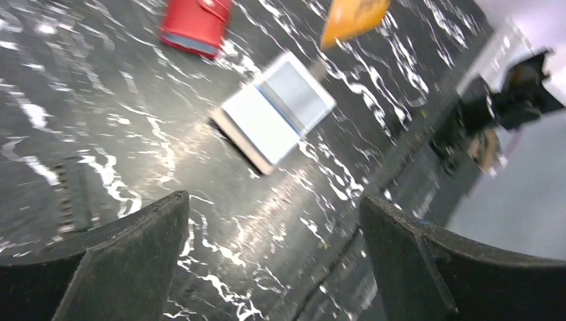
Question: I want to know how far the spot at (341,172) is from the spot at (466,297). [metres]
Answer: It comes to 0.354 m.

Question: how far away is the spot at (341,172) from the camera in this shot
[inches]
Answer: Around 16.4 in.

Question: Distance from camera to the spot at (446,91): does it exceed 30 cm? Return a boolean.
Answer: true

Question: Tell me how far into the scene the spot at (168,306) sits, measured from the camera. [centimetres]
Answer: Around 31.4 cm.

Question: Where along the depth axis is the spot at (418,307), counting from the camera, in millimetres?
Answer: Maybe 88 mm.

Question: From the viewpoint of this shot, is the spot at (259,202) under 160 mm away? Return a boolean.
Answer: false

